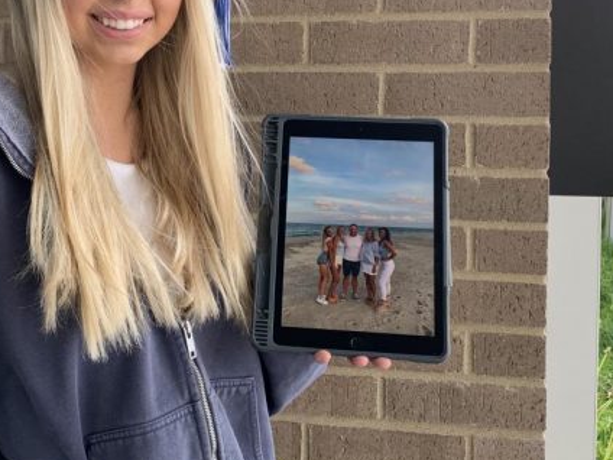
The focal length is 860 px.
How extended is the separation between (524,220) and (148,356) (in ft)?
3.10

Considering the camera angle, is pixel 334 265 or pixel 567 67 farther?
pixel 567 67

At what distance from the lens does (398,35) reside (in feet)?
6.15

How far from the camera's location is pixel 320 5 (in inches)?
73.8

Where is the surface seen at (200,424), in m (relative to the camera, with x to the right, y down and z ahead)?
(-0.17, 0.31, 1.39)

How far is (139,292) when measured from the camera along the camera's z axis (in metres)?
1.37

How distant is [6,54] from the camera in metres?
1.92

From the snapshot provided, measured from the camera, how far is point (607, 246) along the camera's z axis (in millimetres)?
7977

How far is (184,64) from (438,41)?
66 centimetres

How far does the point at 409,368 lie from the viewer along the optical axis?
2.01 meters

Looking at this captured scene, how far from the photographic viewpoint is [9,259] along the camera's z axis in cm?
127

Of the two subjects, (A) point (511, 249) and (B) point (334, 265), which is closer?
(B) point (334, 265)

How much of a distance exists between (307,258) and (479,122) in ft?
2.05

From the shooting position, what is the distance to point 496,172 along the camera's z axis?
6.27ft

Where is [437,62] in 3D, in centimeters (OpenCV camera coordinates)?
(28, -37, 188)

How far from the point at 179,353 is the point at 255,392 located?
0.73 feet

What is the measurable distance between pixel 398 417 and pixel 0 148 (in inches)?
45.9

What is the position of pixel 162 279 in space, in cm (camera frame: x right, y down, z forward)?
(-23, 8, 138)

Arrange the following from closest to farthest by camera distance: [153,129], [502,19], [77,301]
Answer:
1. [77,301]
2. [153,129]
3. [502,19]

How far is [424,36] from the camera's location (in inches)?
73.7

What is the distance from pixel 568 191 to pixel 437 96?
0.35 metres

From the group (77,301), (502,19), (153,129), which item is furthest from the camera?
(502,19)

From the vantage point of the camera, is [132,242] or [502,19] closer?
[132,242]
